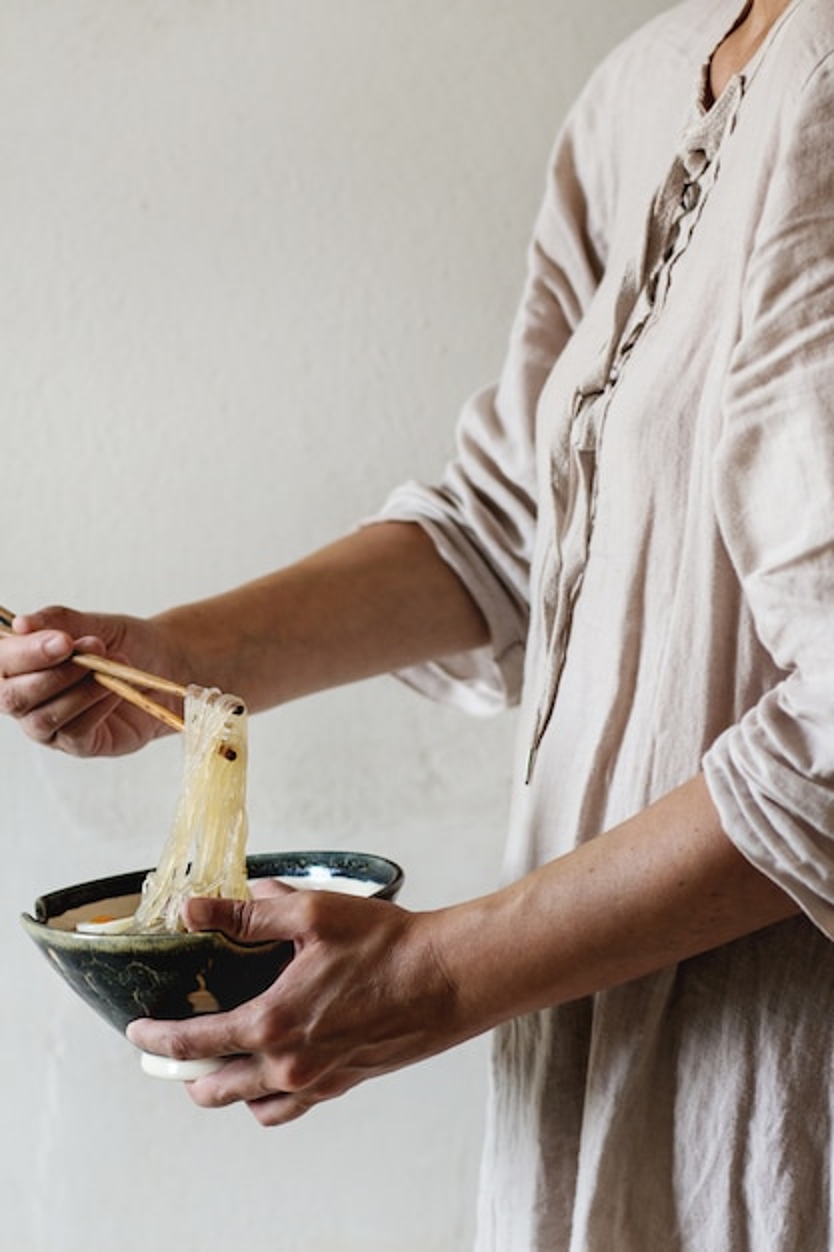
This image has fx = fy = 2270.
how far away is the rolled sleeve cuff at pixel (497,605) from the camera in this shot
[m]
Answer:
1.39 meters
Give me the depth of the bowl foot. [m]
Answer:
1.09 meters
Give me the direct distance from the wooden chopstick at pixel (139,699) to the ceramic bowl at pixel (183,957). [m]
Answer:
0.17 meters
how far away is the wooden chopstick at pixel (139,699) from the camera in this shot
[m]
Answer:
1.18 meters
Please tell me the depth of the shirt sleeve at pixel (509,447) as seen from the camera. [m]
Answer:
1.36 meters
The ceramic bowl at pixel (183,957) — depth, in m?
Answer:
1.06 meters
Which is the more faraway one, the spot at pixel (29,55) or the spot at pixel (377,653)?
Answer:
The spot at pixel (29,55)
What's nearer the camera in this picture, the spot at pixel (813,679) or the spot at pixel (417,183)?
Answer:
The spot at pixel (813,679)
